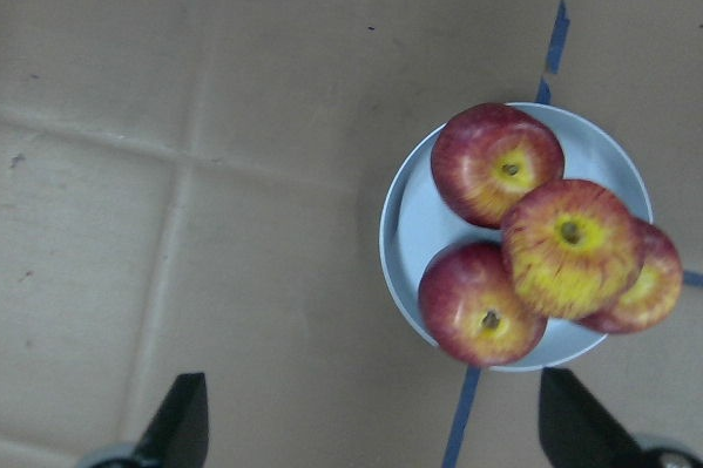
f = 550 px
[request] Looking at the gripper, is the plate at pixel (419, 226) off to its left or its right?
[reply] Right, no doubt.
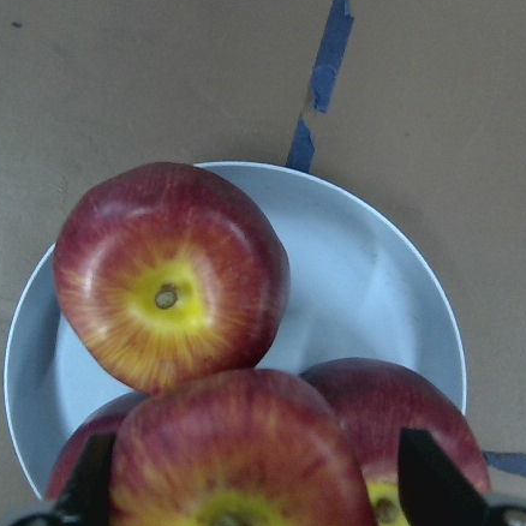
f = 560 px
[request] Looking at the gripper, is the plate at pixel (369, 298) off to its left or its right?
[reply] Right, no doubt.
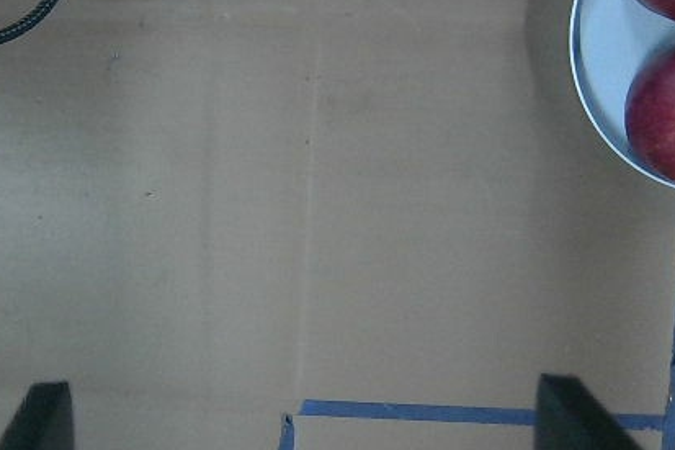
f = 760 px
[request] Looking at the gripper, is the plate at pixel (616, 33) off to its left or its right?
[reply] Right, no doubt.
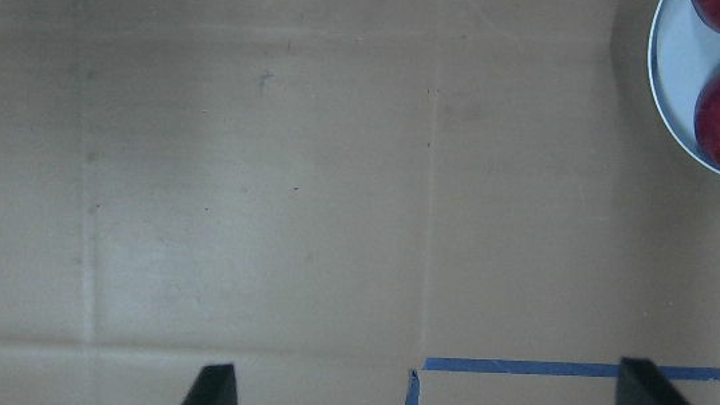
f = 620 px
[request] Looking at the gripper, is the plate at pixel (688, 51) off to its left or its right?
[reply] Right, no doubt.
